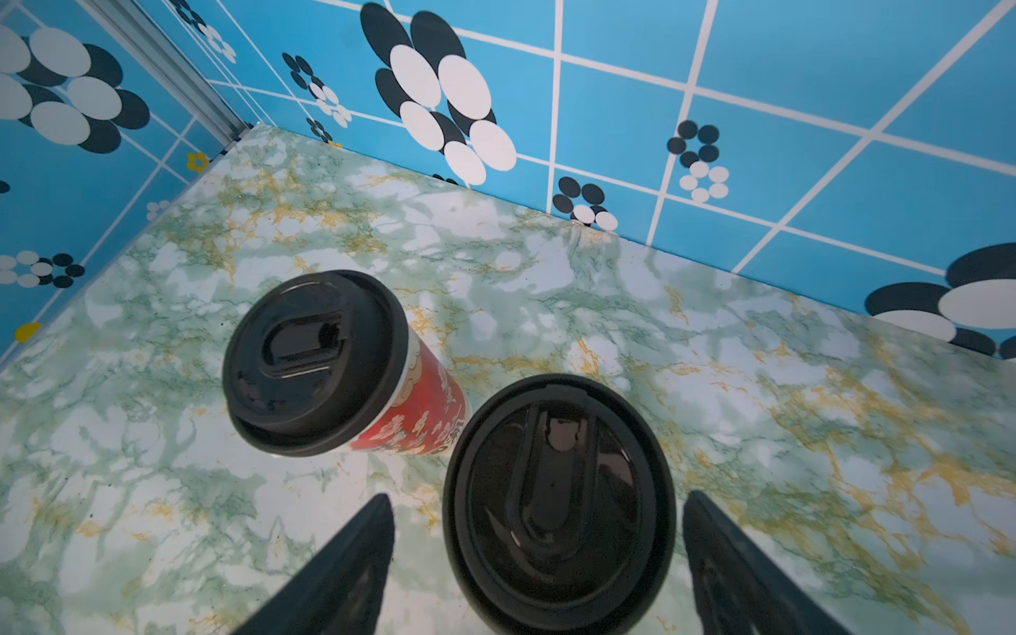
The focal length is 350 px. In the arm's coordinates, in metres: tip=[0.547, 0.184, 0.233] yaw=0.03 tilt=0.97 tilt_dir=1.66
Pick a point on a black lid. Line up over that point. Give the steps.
Black lid: at (559, 490)
Where the gripper would land: (537, 515)
Offset right in the picture ≈ 0.007 m
Offset up in the picture ≈ 0.007 m
Picture right, in the arm's axes = (cos(yaw), sin(yaw)) = (cos(0.03), sin(0.03)) = (1.000, 0.030)
Picture up, in the arm's axes = (-sin(yaw), cos(yaw)) = (-0.030, 1.000)
Move = offset right × picture right + offset up × picture up = 0.007 × (1.000, 0.030) + 0.007 × (-0.030, 1.000) = (0.007, 0.007) m
Goal = tip + move = (0.547, 0.184) + (0.007, 0.007) = (0.554, 0.191) m
Length of the move = √(0.007² + 0.007²) = 0.010 m
Lined up before the move (within 0.02 m)? 0.010 < 0.02, so yes
